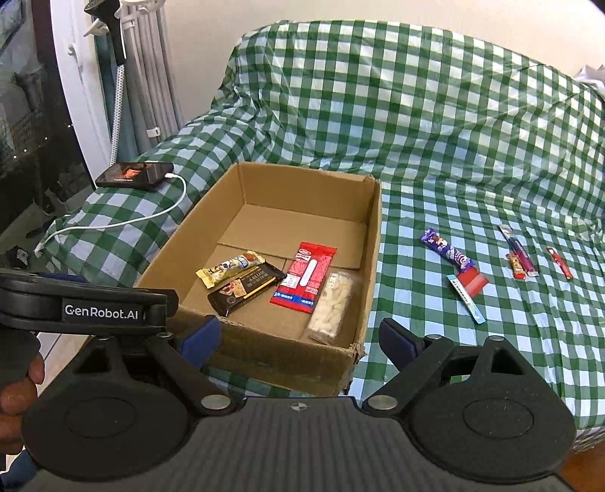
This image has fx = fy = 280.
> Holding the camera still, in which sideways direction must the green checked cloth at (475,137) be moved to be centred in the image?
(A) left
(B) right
A
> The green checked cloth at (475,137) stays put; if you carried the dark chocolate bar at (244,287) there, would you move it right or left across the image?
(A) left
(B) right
B
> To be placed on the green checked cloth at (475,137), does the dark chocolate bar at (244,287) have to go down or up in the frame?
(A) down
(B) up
B
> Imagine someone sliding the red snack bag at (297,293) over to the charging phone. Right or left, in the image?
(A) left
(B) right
A
